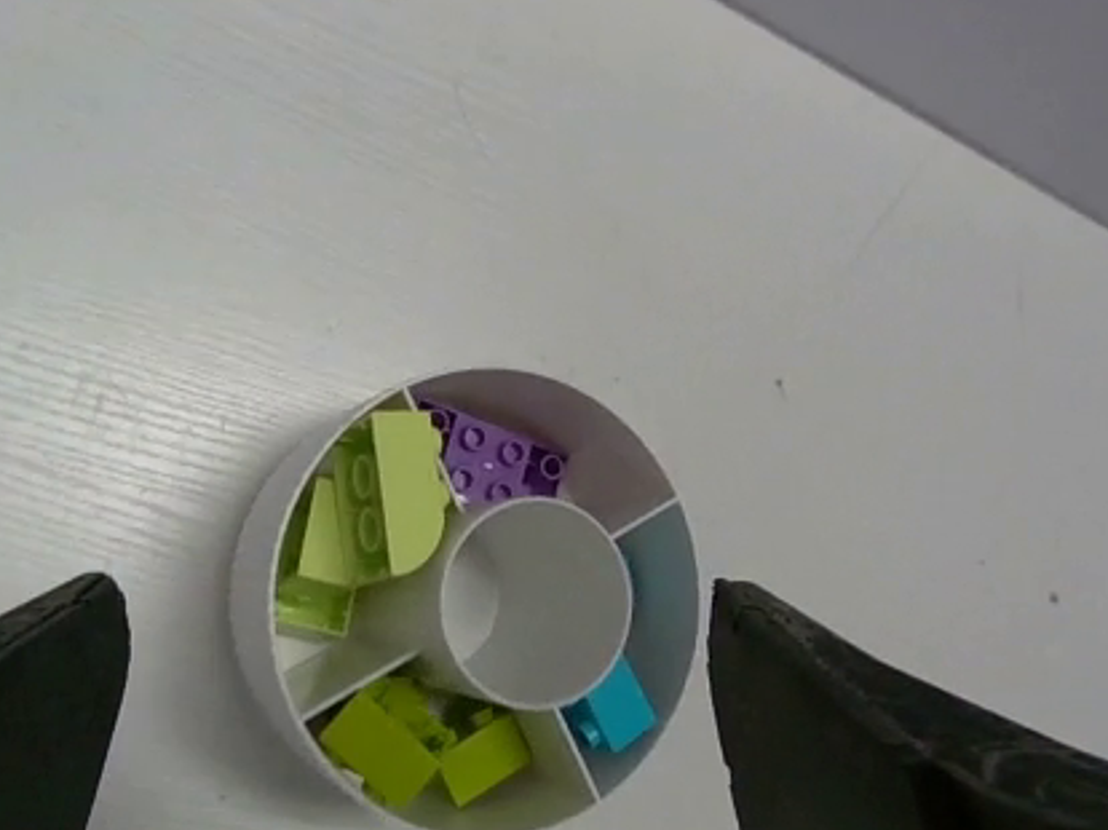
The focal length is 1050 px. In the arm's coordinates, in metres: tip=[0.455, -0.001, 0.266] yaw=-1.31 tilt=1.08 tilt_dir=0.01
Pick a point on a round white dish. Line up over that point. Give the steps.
Round white dish: at (252, 609)
Spot straight below the gripper: (149, 617)
Error right in the image ≈ 0.020 m
Error up in the image ≈ 0.002 m
Image right, in the arm's axes = (cos(yaw), sin(yaw)) = (cos(-1.31), sin(-1.31)) = (0.258, -0.966)
Image up, in the arm's axes = (-sin(yaw), cos(yaw)) = (0.966, 0.258)
Move = error right × image right + error up × image up = 0.020 × (0.258, -0.966) + 0.002 × (0.966, 0.258) = (0.007, -0.019) m
New position = tip + move = (0.455, -0.001) + (0.007, -0.019) = (0.462, -0.020) m
Distance to move = √(0.007² + (-0.019)²) = 0.02025 m
Lined up to begin with (within 0.02 m)? 0.02025 ≥ 0.02, so no
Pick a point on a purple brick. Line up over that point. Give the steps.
Purple brick: at (504, 464)
Spot straight below the gripper: (149, 617)
Error right in the image ≈ 0.116 m
Error up in the image ≈ 0.055 m
Image right, in the arm's axes = (cos(yaw), sin(yaw)) = (cos(-1.31), sin(-1.31)) = (0.258, -0.966)
Image up, in the arm's axes = (-sin(yaw), cos(yaw)) = (0.966, 0.258)
Move = error right × image right + error up × image up = 0.116 × (0.258, -0.966) + 0.055 × (0.966, 0.258) = (0.083, -0.098) m
New position = tip + move = (0.455, -0.001) + (0.083, -0.098) = (0.538, -0.099) m
Distance to move = √(0.083² + (-0.098)²) = 0.128 m
Lined up to begin with (within 0.02 m)? 0.128 ≥ 0.02, so no
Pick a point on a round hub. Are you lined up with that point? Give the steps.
Round hub: at (533, 595)
Spot straight below the gripper: (149, 617)
Error right in the image ≈ 0.102 m
Error up in the image ≈ 0.006 m
Image right, in the arm's axes = (cos(yaw), sin(yaw)) = (cos(-1.31), sin(-1.31)) = (0.258, -0.966)
Image up, in the arm's axes = (-sin(yaw), cos(yaw)) = (0.966, 0.258)
Move = error right × image right + error up × image up = 0.102 × (0.258, -0.966) + 0.006 × (0.966, 0.258) = (0.032, -0.097) m
New position = tip + move = (0.455, -0.001) + (0.032, -0.097) = (0.487, -0.098) m
Distance to move = √(0.032² + (-0.097)²) = 0.102 m
Lined up (within 0.02 m)? 0.102 ≥ 0.02, so no
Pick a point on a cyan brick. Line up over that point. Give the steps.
Cyan brick: at (614, 708)
Spot straight below the gripper: (149, 617)
Error right in the image ≈ 0.136 m
Error up in the image ≈ -0.030 m
Image right, in the arm's axes = (cos(yaw), sin(yaw)) = (cos(-1.31), sin(-1.31)) = (0.258, -0.966)
Image up, in the arm's axes = (-sin(yaw), cos(yaw)) = (0.966, 0.258)
Move = error right × image right + error up × image up = 0.136 × (0.258, -0.966) + (-0.030) × (0.966, 0.258) = (0.006, -0.139) m
New position = tip + move = (0.455, -0.001) + (0.006, -0.139) = (0.461, -0.140) m
Distance to move = √(0.006² + (-0.139)²) = 0.139 m
Lined up to begin with (within 0.02 m)? 0.139 ≥ 0.02, so no
